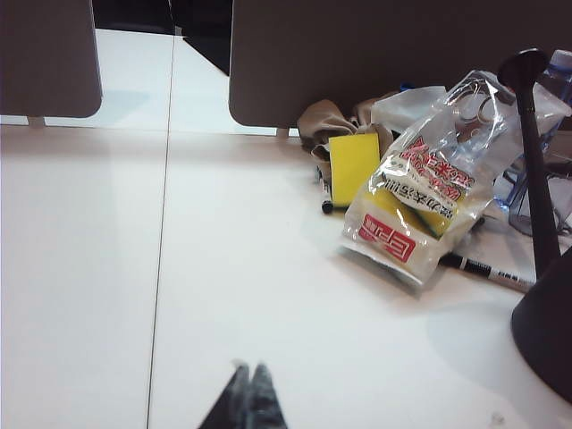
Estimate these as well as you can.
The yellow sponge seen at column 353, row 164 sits 56.6 centimetres from the camera.
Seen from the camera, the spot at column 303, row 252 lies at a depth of 48.4 centimetres.
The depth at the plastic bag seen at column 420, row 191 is 45.3 centimetres.
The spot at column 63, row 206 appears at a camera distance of 49.4 centimetres.
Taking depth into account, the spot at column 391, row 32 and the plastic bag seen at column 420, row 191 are 33.3 centimetres apart.
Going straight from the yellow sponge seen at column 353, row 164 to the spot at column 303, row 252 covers 15.8 centimetres.
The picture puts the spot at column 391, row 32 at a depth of 65.4 centimetres.
